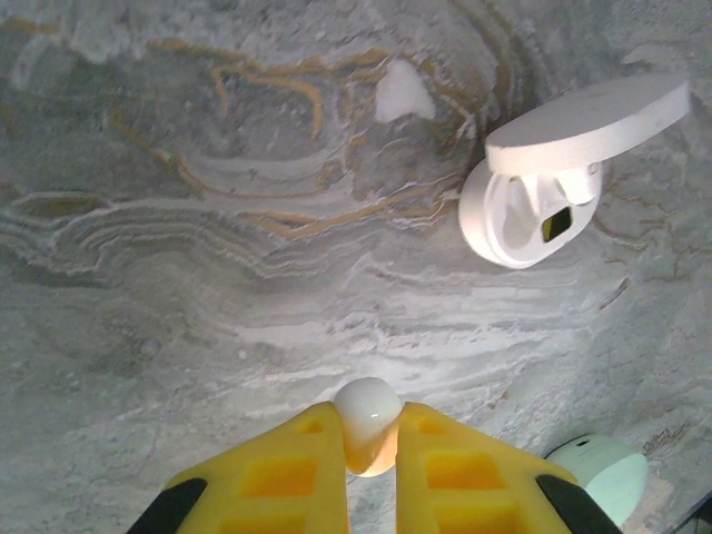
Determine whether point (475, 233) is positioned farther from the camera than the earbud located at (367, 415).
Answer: Yes
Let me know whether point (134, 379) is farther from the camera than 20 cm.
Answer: No
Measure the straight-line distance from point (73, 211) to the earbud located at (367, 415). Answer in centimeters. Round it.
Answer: 8 cm
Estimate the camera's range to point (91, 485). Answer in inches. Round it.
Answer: 4 in
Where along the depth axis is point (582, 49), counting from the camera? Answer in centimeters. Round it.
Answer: 16 cm
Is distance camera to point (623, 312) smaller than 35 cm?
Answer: Yes
